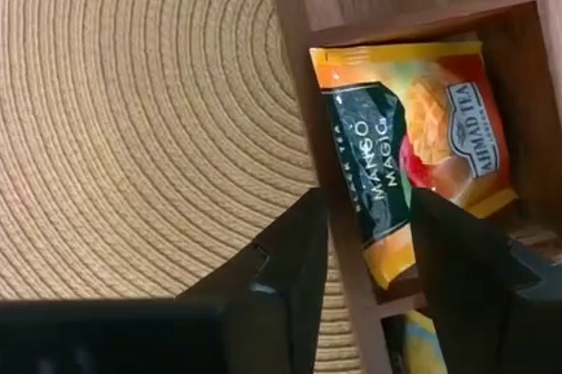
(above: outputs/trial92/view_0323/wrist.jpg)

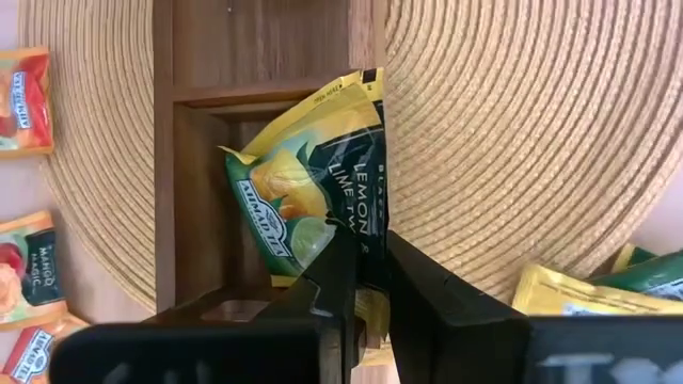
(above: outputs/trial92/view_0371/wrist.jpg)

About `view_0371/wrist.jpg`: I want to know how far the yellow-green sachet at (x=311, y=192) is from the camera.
10.7 cm
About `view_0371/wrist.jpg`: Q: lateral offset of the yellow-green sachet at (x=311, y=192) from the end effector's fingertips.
Left by 2.0 cm
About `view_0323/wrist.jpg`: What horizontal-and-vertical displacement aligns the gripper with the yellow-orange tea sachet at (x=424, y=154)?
Right by 1.6 cm; up by 0.6 cm
